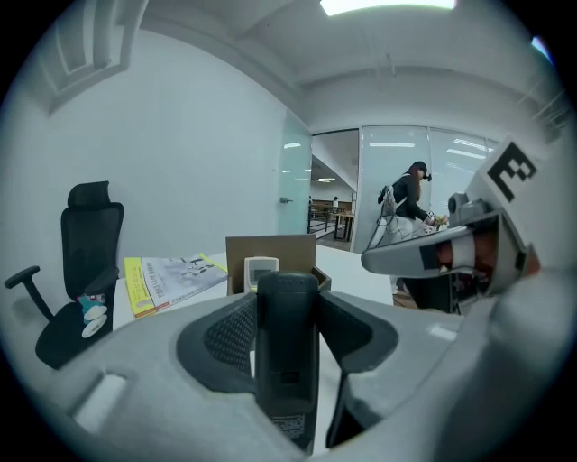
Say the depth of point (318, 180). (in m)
around 4.419 meters
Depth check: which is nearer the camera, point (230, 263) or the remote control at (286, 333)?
the remote control at (286, 333)
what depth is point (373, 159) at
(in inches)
around 70.7 inches
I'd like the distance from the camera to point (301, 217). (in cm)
around 241.1 centimeters
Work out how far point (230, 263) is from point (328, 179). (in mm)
around 4574 millimeters
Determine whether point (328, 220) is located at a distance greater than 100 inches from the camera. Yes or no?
yes
